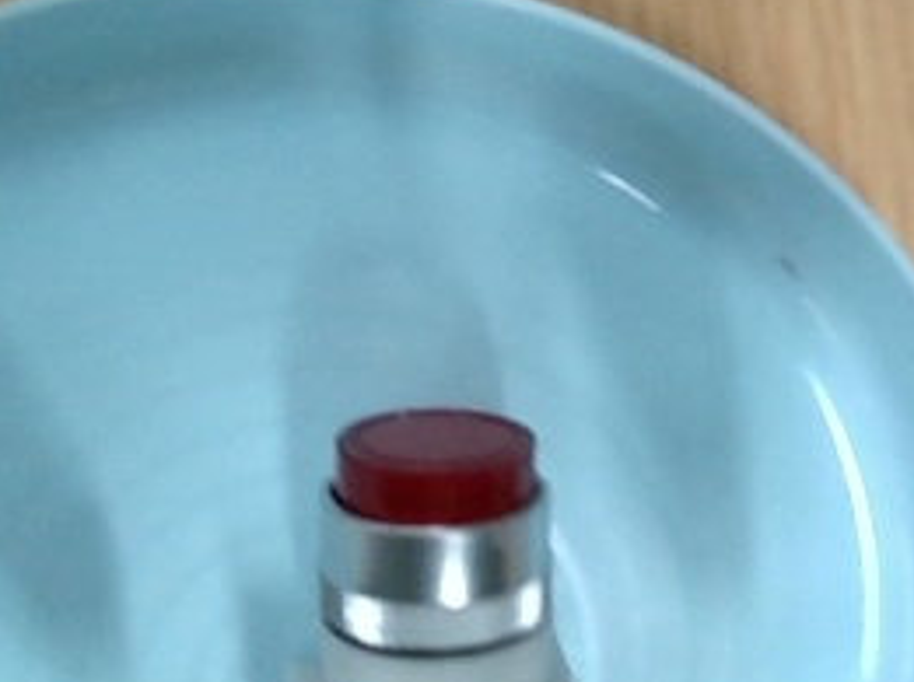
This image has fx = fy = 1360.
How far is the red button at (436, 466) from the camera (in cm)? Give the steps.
True size ~ 2.2 cm
Endpoints: (337, 466), (534, 466)
Apparent size = 534 - 337 = 197 px
Depth = focal length * true size / apparent size = 1360 * 2.2 / 197 = 15.2 cm
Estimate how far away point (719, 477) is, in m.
0.182
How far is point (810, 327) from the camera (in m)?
0.177
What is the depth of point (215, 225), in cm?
16.4
